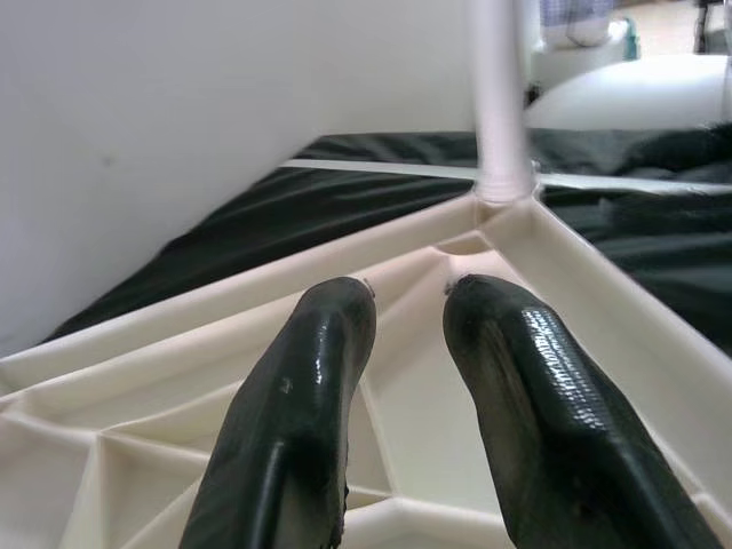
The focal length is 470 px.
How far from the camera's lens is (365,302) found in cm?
9.3

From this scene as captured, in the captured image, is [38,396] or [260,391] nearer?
[260,391]

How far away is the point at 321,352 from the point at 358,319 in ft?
0.063

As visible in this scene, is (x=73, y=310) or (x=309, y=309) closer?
(x=309, y=309)

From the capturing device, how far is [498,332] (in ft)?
0.231

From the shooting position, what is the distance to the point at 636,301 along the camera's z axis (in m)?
0.236

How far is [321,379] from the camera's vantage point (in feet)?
0.207

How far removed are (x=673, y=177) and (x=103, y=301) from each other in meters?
0.499

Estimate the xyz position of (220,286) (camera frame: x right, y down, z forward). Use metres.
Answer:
(-0.115, 0.009, 0.348)

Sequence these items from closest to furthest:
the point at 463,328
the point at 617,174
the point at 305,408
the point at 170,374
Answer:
the point at 305,408
the point at 463,328
the point at 170,374
the point at 617,174

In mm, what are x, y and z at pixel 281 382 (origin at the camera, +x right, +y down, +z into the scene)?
(-12, 15, 62)

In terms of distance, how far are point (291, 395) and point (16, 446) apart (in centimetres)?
32.5

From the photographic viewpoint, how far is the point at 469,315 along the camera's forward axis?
82mm

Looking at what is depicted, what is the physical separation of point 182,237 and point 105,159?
0.333ft

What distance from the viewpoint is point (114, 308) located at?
0.417 m

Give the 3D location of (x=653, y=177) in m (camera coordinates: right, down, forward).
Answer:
(0.228, -0.079, 0.376)

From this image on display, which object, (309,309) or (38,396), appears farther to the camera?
(38,396)

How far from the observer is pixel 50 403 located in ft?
1.002

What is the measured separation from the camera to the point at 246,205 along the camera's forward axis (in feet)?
1.655

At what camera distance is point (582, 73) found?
0.873 m

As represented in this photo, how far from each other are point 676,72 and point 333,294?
0.958 meters

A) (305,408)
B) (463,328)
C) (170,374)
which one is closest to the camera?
(305,408)

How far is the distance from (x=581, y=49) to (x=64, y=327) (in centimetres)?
92.6
